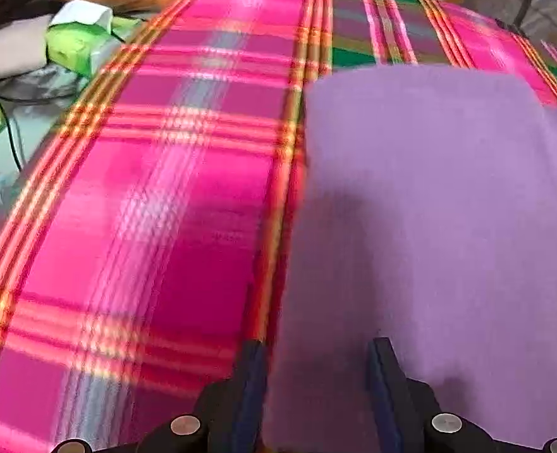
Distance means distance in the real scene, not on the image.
the spot at (487, 360) → the spot at (68, 428) length: 166 millimetres
the spot at (211, 359) camera distance: 150 millimetres
the spot at (274, 261) z distance from camera: 178 millimetres
closer to viewer the spot at (265, 266) vs the spot at (400, 276): The spot at (400, 276)
the spot at (487, 360) distance from viewpoint: 119 millimetres
camera-to-spot at (456, 272) distance: 136 millimetres
estimated depth of the spot at (68, 428): 126 millimetres
